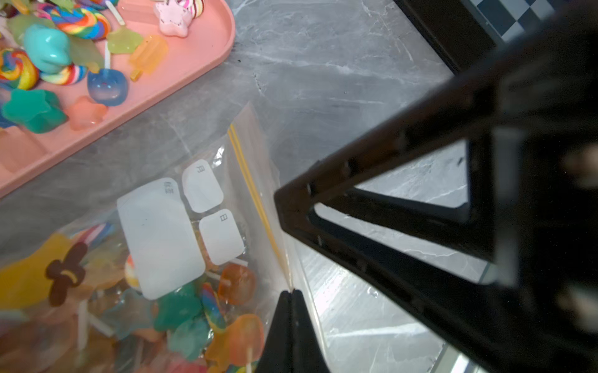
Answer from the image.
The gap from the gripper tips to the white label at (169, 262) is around 6 centimeters.
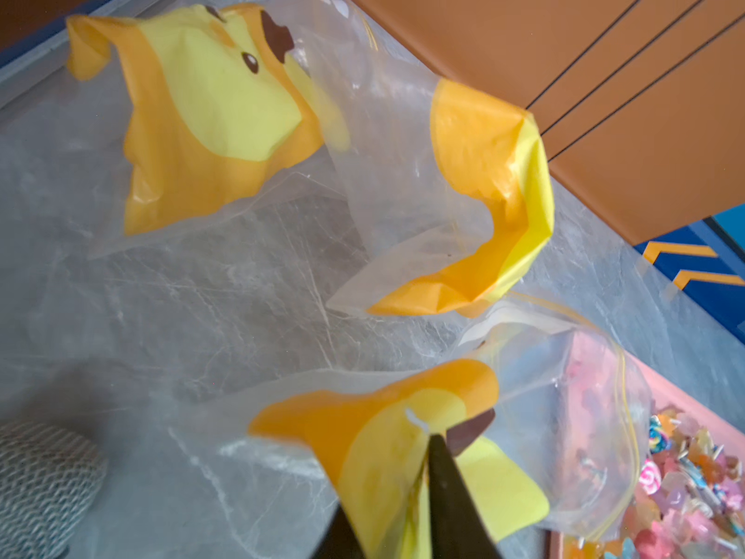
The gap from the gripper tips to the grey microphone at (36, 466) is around 12 centimeters.
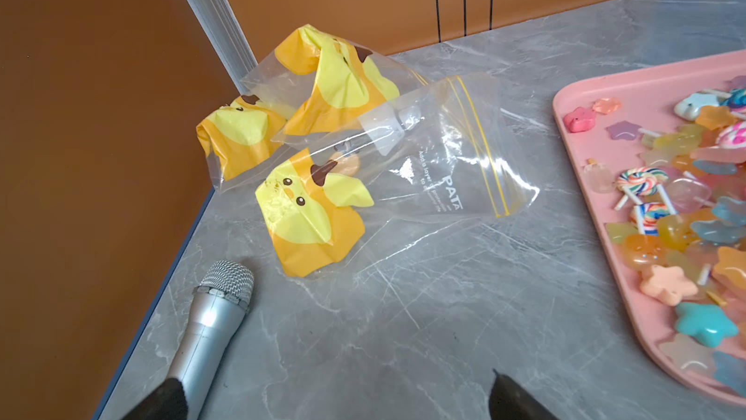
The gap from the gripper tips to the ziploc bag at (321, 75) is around 20 centimeters.
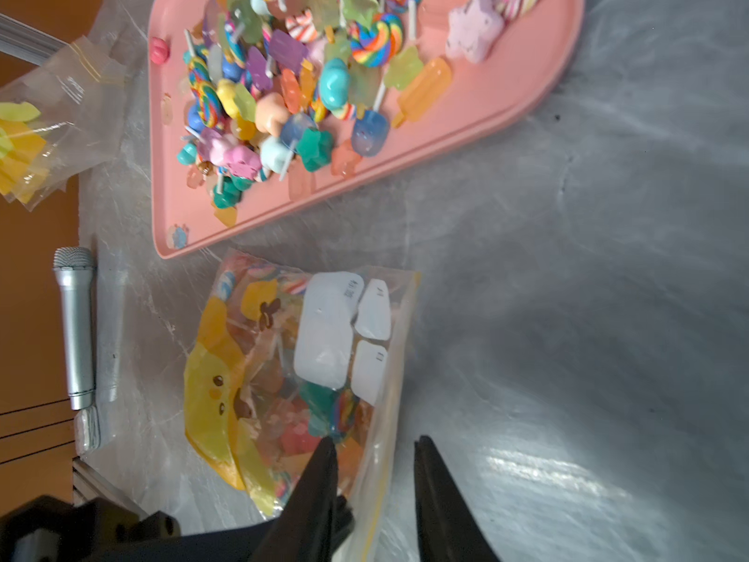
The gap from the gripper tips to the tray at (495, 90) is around 14 centimeters.
